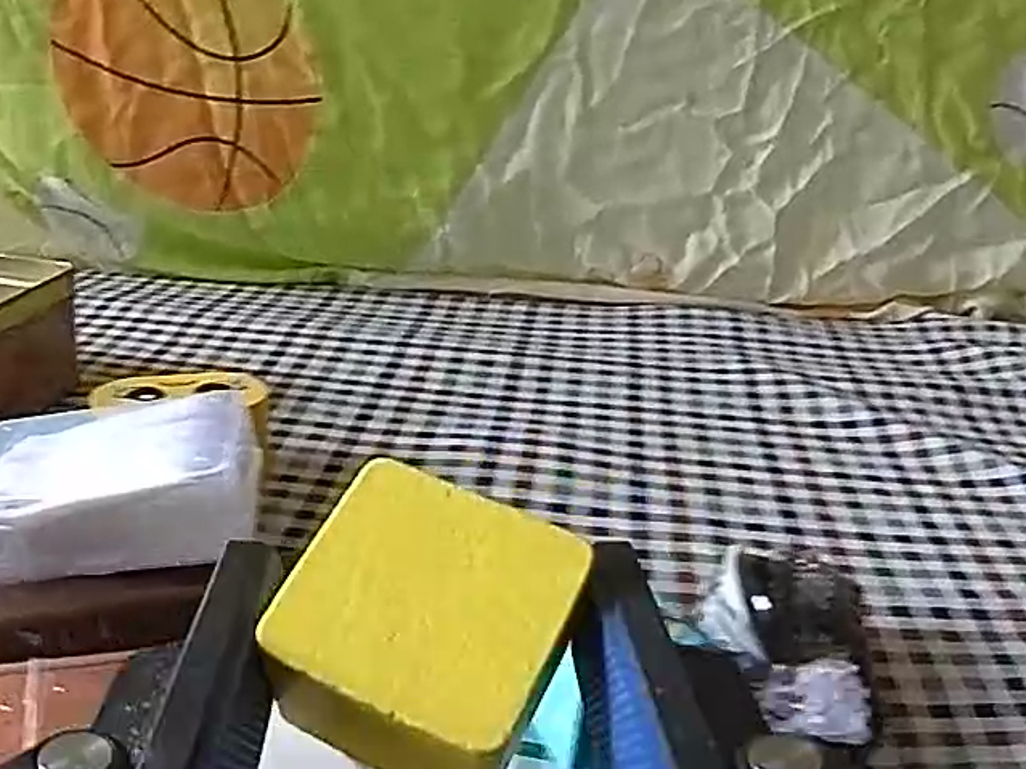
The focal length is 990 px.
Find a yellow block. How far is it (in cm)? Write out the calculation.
Position in the image: (413, 631)
Edge pixels: (352, 756), (478, 495)
Apparent size = sqrt((478 - 352)^2 + (756 - 495)^2) = 290 px
Real size ≈ 3.2 cm
Depth = focal length * real size / apparent size = 990 * 3.2 / 290 = 10.9 cm
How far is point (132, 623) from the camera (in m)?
0.224
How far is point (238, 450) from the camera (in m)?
0.237
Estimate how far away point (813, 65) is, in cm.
49.3
